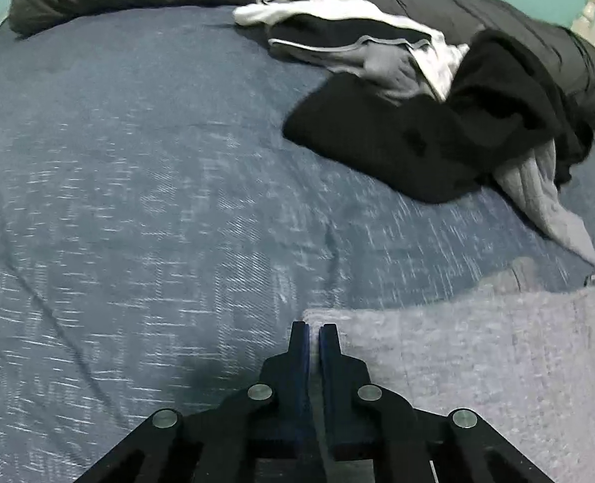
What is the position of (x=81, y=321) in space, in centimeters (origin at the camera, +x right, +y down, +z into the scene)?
(-9.6, 3.4, 11.3)

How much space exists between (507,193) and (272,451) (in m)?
0.287

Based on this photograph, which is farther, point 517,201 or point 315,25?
point 315,25

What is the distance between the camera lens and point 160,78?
24.4 centimetres

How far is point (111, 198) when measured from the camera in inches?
6.12

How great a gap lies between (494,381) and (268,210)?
0.146 m

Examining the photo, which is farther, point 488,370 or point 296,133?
point 296,133

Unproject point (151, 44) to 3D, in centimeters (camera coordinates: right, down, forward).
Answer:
(-17.6, -23.7, 29.5)

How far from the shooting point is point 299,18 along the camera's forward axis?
29.4 centimetres

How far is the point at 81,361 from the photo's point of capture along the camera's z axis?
10.3 cm

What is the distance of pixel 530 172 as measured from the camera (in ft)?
0.726

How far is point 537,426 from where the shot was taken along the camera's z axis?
10.9 cm

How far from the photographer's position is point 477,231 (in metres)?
0.206

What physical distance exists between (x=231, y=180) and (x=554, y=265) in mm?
268

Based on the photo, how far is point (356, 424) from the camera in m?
0.065

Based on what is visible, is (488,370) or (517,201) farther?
(517,201)

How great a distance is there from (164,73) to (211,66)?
0.047 metres

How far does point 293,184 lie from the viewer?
188 mm

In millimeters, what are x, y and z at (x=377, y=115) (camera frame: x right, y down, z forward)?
(59, -95, 219)

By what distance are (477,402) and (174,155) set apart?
0.214m

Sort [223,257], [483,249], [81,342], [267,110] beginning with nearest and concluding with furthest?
1. [81,342]
2. [223,257]
3. [483,249]
4. [267,110]

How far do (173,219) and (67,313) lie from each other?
72 millimetres

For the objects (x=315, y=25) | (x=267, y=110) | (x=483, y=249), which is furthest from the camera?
(x=315, y=25)
